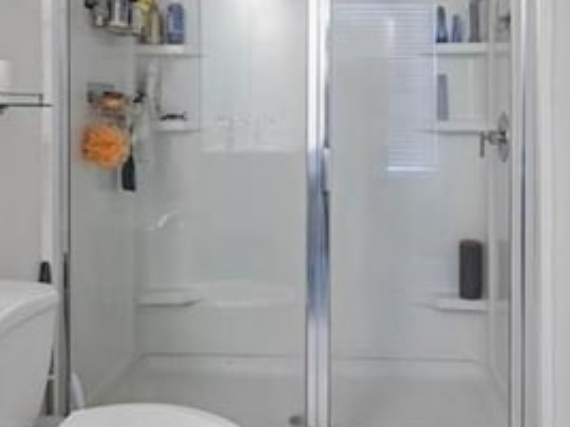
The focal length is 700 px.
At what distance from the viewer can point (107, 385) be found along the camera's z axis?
2.56 metres

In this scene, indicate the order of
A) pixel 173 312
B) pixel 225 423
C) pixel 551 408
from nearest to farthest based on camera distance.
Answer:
pixel 225 423 → pixel 551 408 → pixel 173 312

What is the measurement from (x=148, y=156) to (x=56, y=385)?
30.7 inches

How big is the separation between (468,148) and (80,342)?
56.9 inches

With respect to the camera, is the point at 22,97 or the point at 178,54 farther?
the point at 178,54

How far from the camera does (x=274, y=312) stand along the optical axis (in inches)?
97.9

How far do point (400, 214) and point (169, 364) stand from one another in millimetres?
975

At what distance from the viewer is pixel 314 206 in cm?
229

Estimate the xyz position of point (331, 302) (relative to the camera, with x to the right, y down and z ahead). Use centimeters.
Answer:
(16, 29, 240)

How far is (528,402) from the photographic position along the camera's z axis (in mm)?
2218

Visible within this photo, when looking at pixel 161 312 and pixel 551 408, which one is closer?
pixel 551 408

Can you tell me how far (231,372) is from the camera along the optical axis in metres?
2.55

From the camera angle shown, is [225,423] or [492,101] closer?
[225,423]

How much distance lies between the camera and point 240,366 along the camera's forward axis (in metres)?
2.55

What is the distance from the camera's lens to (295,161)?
7.71 feet

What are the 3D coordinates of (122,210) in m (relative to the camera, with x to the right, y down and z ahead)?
(-0.56, -0.02, 2.48)

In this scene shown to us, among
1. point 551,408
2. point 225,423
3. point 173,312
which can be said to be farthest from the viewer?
point 173,312

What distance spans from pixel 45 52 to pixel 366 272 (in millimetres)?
1264

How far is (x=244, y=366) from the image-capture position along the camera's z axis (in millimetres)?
2545

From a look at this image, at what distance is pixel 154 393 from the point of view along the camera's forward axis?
8.42 ft

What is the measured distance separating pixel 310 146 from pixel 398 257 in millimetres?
506

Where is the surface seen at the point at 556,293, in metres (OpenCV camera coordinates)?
(0.79, 0.23, 2.05)

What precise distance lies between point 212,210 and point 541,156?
1.11 meters
